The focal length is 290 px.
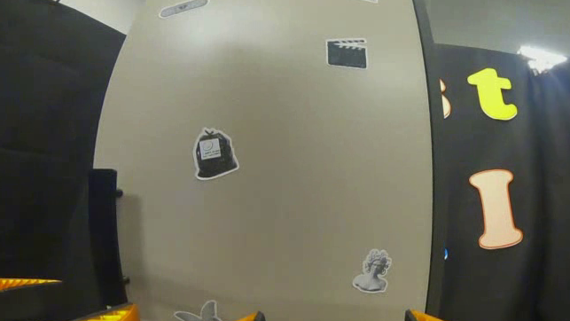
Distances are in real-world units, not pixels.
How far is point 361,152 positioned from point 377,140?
2.3 cm

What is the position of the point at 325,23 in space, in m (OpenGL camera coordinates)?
(0.039, 0.178, -0.286)

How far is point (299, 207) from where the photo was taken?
24.6 centimetres

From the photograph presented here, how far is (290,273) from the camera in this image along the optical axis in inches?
9.20

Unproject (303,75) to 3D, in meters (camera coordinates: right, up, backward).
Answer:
(0.016, 0.095, -0.270)

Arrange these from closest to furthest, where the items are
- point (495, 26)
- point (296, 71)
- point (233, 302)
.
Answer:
point (233, 302), point (296, 71), point (495, 26)

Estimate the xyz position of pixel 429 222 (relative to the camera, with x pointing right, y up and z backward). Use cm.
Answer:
(14.5, -6.9, -25.4)

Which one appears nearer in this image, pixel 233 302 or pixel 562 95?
pixel 233 302

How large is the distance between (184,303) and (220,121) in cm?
18.8

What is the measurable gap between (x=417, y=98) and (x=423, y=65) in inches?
2.18

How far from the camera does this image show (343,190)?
253mm

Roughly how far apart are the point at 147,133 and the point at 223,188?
0.306ft

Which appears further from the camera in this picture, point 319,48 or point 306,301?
point 319,48

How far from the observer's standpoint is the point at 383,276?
239 mm

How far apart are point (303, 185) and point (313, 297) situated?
118mm

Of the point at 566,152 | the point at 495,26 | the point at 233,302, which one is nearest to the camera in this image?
the point at 233,302

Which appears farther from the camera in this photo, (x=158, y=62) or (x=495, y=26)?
(x=495, y=26)

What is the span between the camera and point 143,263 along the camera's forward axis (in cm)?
21.6

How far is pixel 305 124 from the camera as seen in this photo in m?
0.261

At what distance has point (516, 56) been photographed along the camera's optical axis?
3.054 feet

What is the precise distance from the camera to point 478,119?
87.7 cm

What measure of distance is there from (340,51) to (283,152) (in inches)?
5.49

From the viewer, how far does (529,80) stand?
0.865 m
